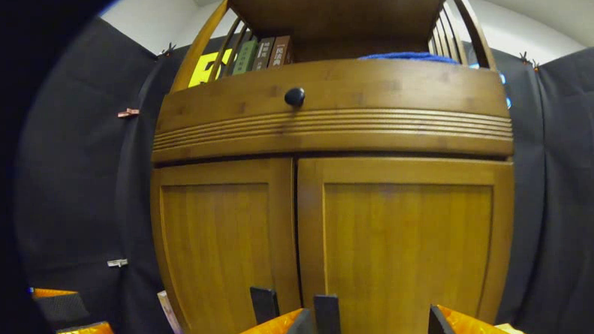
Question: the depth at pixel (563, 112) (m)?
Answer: The camera is 0.532m from pixel (563, 112).

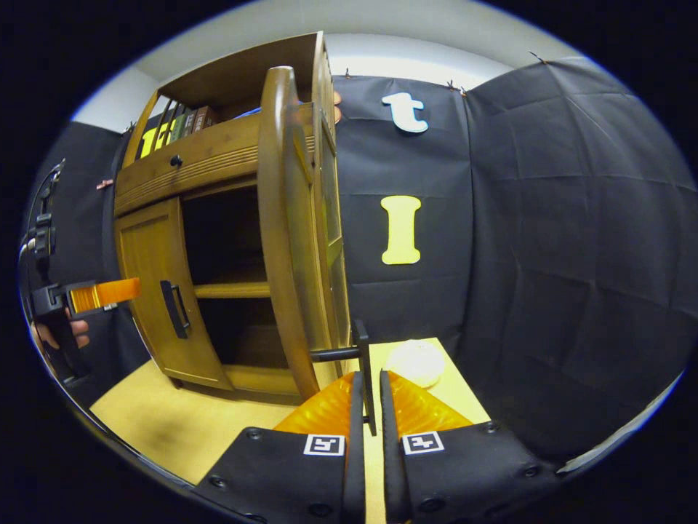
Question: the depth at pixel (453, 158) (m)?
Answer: The camera is 0.904m from pixel (453, 158).

